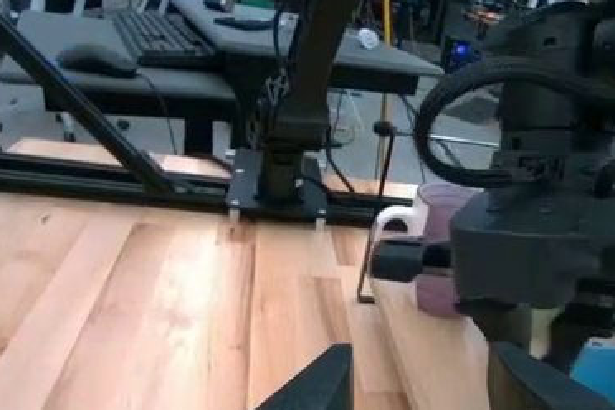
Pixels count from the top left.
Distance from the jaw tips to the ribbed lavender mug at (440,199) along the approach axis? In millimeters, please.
About 342 millimeters.
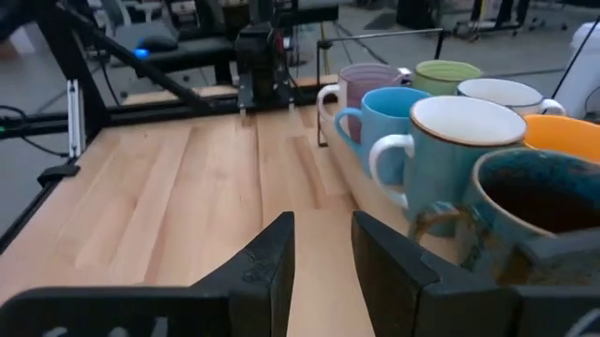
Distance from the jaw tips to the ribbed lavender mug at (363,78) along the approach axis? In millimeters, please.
About 360 millimeters.
